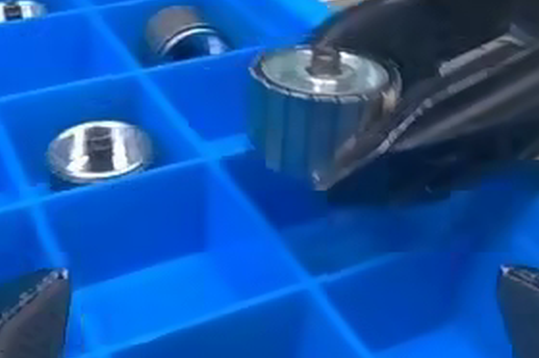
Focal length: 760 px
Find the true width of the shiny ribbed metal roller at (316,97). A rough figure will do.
About 3 cm
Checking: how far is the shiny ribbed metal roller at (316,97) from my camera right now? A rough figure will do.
About 17 cm
